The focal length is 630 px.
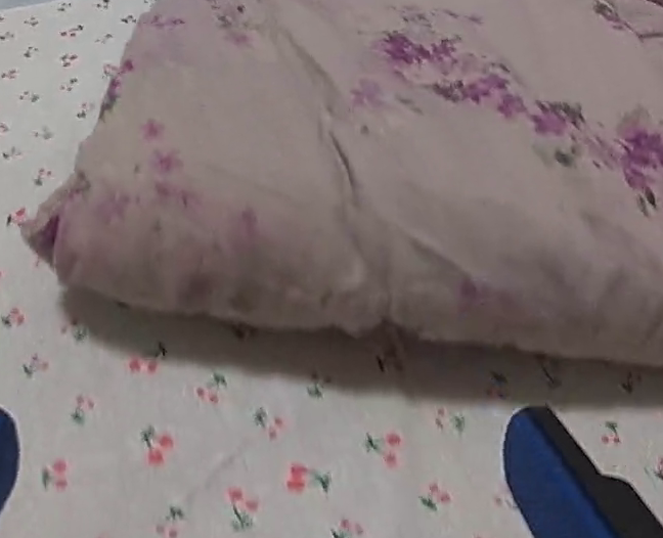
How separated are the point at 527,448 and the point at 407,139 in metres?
0.16

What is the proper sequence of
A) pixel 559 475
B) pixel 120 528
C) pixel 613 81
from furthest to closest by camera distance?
1. pixel 613 81
2. pixel 120 528
3. pixel 559 475

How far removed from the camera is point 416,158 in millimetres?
241

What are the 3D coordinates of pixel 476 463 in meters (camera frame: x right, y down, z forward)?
(0.064, 0.084, 0.261)

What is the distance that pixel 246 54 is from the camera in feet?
0.91

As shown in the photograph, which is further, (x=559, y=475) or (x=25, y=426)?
(x=25, y=426)

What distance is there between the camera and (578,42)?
0.32m

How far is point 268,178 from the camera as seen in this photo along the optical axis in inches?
9.18

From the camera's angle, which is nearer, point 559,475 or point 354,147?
point 559,475

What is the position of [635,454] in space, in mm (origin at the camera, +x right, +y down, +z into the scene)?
(146, 88, 266)

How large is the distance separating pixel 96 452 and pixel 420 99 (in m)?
0.20

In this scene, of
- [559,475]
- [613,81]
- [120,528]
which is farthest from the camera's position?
[613,81]

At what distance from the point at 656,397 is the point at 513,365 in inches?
3.18

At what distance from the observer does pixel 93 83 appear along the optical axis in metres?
0.39

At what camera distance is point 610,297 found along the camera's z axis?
0.23 metres

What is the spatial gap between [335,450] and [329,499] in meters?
0.02

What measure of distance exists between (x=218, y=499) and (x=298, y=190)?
12.8cm

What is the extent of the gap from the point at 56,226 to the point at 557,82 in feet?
0.82

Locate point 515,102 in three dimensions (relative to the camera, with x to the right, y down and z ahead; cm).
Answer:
(8.4, -7.4, 27.1)

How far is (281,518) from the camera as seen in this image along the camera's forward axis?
0.24 metres

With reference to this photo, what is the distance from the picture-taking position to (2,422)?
0.10 m

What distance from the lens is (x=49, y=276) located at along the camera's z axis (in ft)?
0.97
